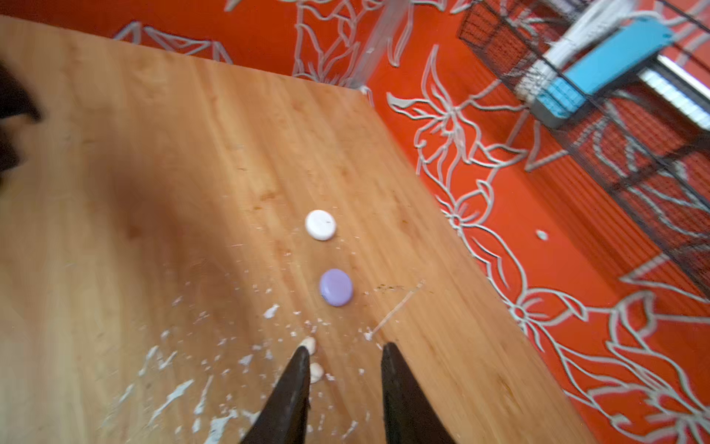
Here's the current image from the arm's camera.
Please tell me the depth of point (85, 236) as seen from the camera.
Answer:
25.6 centimetres or so.
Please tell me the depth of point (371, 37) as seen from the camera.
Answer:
71.4 centimetres or so.
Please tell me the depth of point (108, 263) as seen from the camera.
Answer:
25.4 centimetres or so.
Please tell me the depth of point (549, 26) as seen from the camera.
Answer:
45.4 centimetres or so.
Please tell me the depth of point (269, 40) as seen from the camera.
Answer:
58.7 centimetres or so.
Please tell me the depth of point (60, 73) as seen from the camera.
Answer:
33.6 centimetres or so.
